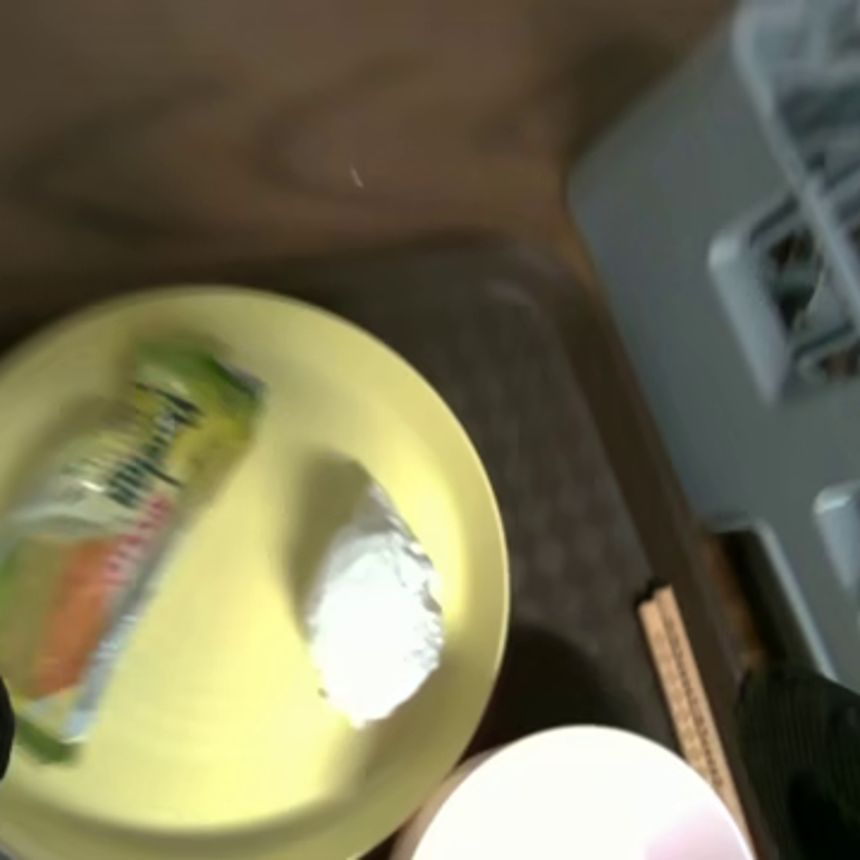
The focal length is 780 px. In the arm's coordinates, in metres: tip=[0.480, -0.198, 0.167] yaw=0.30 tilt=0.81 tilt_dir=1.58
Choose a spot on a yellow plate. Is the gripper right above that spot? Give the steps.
Yellow plate: pixel (225, 772)
Spot straight below the gripper: (215, 688)
Gap right in the picture ≈ 0.005 m
Gap up in the picture ≈ -0.026 m
Picture right, in the arm's axes = (cos(yaw), sin(yaw)) = (cos(0.30), sin(0.30)) = (0.955, 0.296)
Picture up, in the arm's axes = (-sin(yaw), cos(yaw)) = (-0.296, 0.955)
Move = gap right · picture right + gap up · picture up = 0.005 · (0.955, 0.296) + (-0.026) · (-0.296, 0.955) = (0.012, -0.023) m
Target = tip + move = (0.480, -0.198) + (0.012, -0.023) = (0.492, -0.221) m
Distance to move = √(0.012² + (-0.023)²) = 0.026 m
Lined up (within 0.02 m)? 0.026 ≥ 0.02, so no
